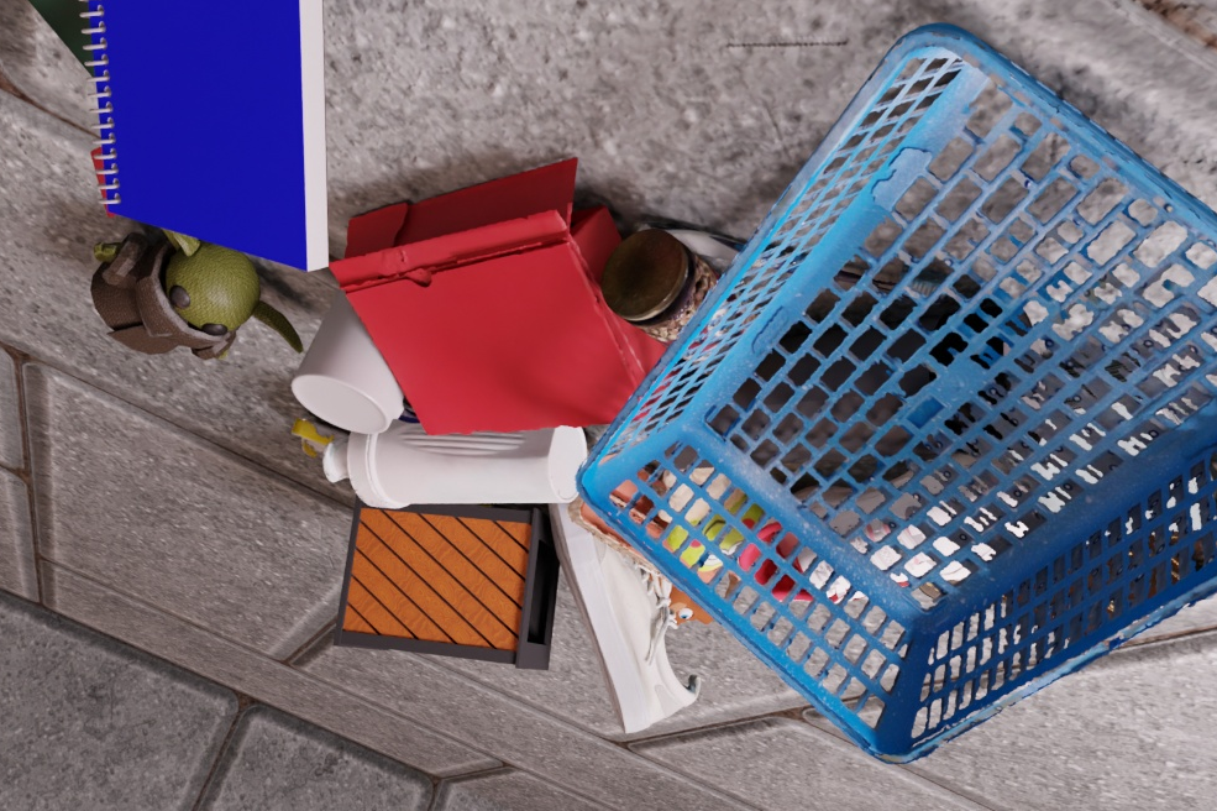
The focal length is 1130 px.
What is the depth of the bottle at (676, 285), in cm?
68.5
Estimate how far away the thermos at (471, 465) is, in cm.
98.1
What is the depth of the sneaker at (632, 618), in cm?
103.5
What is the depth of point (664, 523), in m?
0.963
